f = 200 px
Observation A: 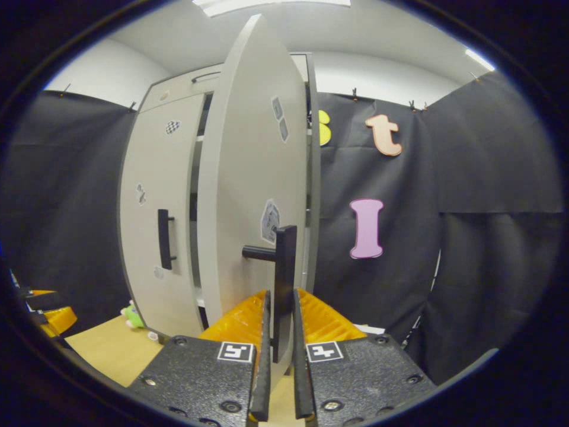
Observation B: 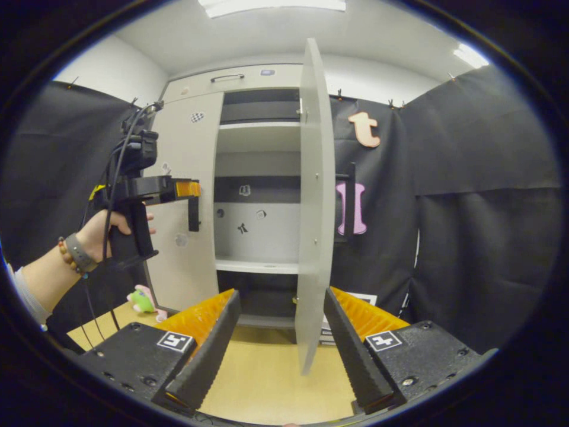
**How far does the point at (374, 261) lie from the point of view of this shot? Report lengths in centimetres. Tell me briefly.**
It's roughly 102.1 cm from the lens.

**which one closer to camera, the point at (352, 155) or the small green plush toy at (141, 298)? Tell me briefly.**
The small green plush toy at (141, 298) sits closer.

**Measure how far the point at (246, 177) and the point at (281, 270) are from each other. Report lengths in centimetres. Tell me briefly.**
Approximately 44.2 cm.

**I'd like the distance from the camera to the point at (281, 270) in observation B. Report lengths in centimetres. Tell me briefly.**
Approximately 50.9 cm.

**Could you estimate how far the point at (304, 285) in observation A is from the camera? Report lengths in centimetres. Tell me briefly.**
Roughly 34.6 cm.

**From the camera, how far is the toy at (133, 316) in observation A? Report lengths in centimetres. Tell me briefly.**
Somewhere near 51.0 cm.

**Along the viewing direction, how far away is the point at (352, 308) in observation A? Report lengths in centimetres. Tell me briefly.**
Looks like 86.8 cm.

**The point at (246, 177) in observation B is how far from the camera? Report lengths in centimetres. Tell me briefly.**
74.3 cm from the camera.

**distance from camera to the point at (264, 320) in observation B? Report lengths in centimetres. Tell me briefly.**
It's roughly 59.4 cm from the lens.

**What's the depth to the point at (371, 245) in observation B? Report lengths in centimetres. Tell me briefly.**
It's about 101.6 cm away.

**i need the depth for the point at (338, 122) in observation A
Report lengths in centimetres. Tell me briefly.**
It's about 88.2 cm away.

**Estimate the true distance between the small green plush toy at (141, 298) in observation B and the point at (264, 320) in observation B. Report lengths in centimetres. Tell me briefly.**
My estimate is 56.0 cm.

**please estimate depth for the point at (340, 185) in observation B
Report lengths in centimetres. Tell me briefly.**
Roughly 98.9 cm.

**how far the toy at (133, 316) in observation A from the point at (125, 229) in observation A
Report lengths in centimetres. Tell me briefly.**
The distance is about 52.0 cm.

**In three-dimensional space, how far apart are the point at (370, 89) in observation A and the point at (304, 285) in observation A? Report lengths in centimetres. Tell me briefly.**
That's roughly 129.0 cm.

